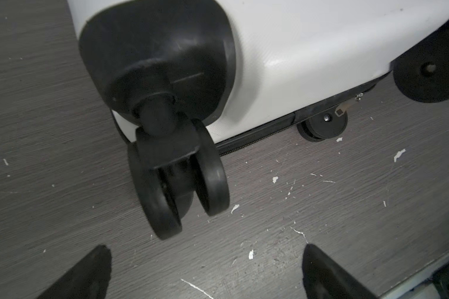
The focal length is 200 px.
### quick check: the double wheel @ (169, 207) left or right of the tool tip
left

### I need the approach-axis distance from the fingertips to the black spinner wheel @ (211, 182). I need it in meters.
0.016

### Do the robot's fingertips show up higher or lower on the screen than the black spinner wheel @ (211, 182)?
lower

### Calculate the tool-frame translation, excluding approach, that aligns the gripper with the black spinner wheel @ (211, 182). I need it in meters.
right 0.005, then up 0.030

